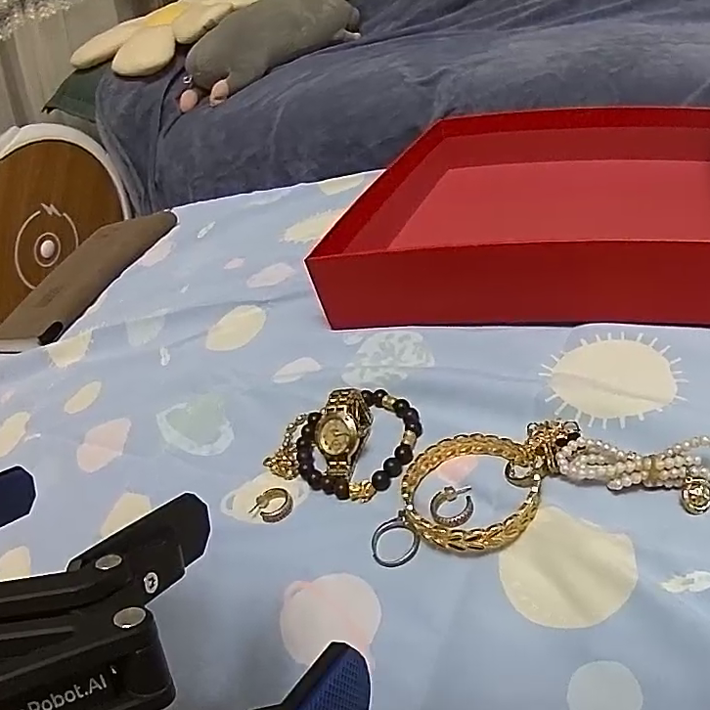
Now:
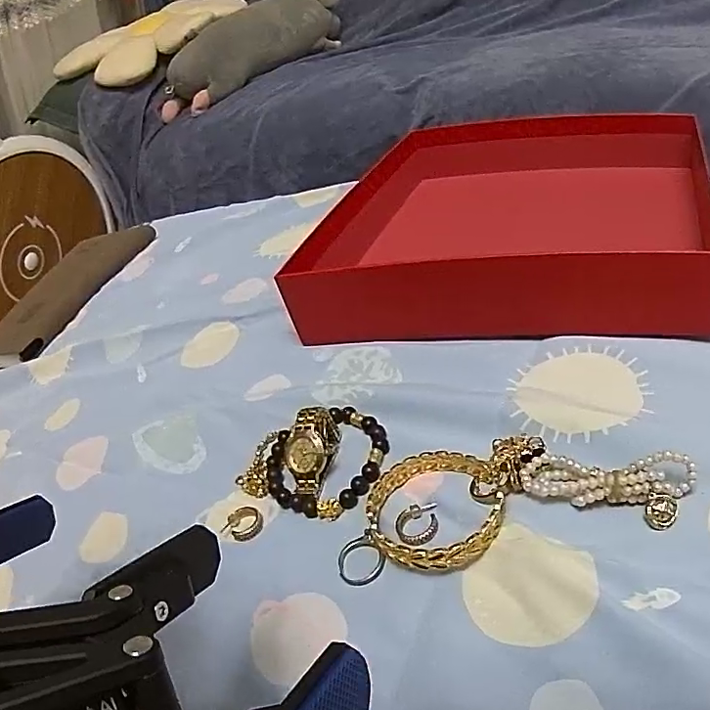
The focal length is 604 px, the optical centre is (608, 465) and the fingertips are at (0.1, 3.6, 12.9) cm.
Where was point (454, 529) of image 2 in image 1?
[489, 512]
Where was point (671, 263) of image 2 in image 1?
[703, 253]
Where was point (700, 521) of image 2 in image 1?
out of view
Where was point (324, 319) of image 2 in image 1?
[353, 302]
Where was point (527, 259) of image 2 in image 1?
[563, 245]
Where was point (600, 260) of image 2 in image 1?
[636, 248]
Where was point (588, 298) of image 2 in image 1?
[620, 286]
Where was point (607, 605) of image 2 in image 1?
[645, 588]
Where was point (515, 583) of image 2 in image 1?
[552, 565]
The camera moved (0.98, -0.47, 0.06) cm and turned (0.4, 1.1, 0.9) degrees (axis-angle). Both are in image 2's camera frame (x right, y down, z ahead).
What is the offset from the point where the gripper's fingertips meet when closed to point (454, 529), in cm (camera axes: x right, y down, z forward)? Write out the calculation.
In image 1: (489, 512)
Lens distortion: too large to triangulate
Estimated depth ≈ 23.1 cm
Right of the camera ≈ -6.1 cm
Down from the camera ≈ 2.5 cm
Offset = (right, down, depth) − fingertips = (-6.1, 2.5, 23.1) − (0.1, 3.6, 12.9) = (-6.2, -1.1, 10.2) cm
Would the fingertips close on that exact spot? no
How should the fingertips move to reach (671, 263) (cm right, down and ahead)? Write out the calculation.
In image 1: (703, 253)
Lens distortion: too large to triangulate
Estimated depth ≈ 26.8 cm
Right of the camera ≈ 2.9 cm
Down from the camera ≈ -9.4 cm
Offset = (right, down, depth) − fingertips = (2.9, -9.4, 26.8) − (0.1, 3.6, 12.9) = (2.8, -13.0, 13.9) cm
Would the fingertips close on that exact spot? no
